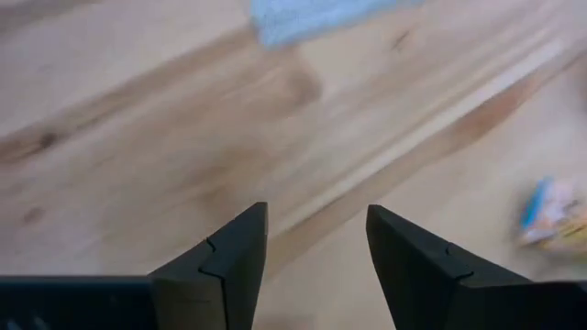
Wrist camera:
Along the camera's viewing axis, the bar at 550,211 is 17.4 cm out.
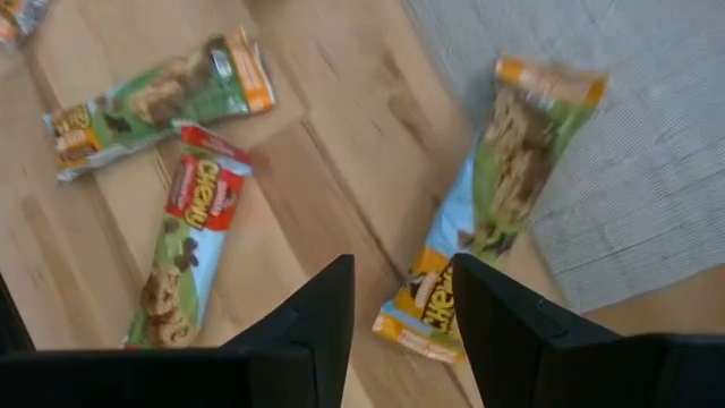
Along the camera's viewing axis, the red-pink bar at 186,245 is 17.6 cm out.
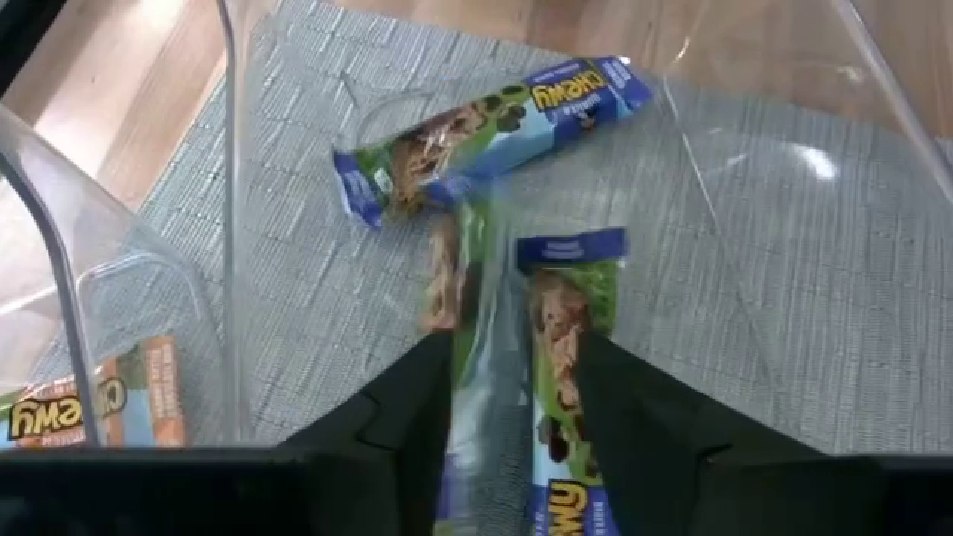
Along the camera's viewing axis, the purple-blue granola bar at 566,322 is 16.1 cm out.
